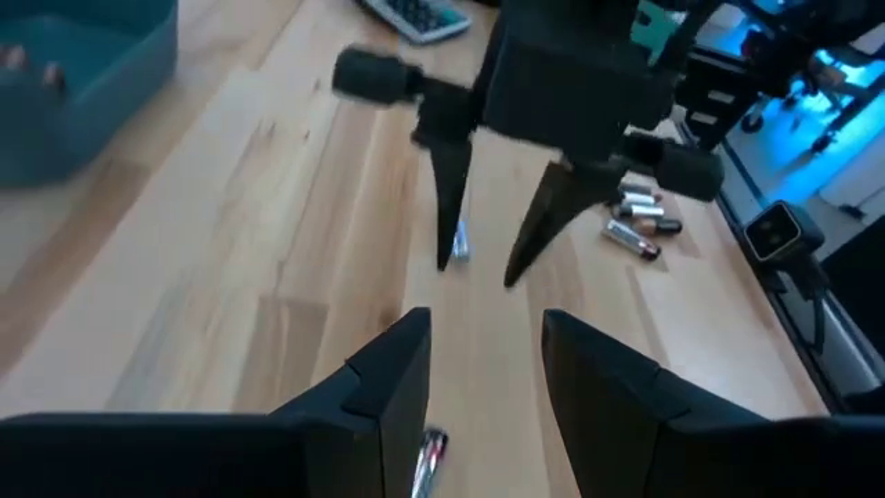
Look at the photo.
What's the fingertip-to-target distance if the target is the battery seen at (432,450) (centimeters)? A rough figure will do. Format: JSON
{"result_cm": 14}
